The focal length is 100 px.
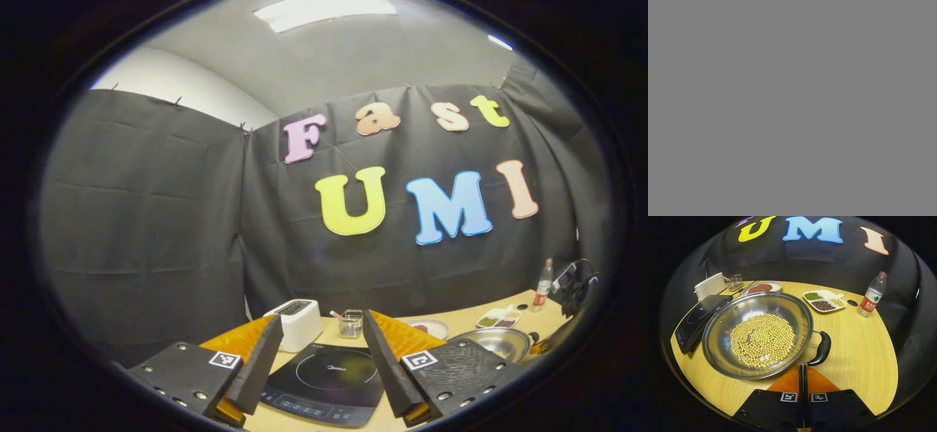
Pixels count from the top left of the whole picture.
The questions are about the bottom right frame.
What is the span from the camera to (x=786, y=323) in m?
0.269

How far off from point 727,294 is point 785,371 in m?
0.612

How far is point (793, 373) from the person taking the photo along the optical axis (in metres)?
0.117

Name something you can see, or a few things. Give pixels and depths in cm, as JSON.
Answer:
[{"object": "wooden table", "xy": [866, 360], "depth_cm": 18.6}]

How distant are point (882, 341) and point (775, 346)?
34.8 centimetres

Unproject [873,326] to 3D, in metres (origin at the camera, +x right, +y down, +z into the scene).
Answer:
(0.307, 0.010, 0.275)

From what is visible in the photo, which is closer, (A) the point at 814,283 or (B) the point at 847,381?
(B) the point at 847,381

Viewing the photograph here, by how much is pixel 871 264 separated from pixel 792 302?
1.849 feet

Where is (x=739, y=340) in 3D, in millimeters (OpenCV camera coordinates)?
(-144, 50, 230)

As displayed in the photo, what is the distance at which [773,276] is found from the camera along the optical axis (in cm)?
61.2

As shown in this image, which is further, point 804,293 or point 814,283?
point 814,283

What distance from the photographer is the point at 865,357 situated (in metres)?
0.193

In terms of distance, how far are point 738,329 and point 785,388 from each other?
0.786 ft

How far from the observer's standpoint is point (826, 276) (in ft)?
1.628

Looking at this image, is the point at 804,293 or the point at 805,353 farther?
the point at 804,293

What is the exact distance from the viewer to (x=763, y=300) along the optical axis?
29.5cm

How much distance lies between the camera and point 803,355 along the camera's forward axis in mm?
217

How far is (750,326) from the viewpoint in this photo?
26.5 cm
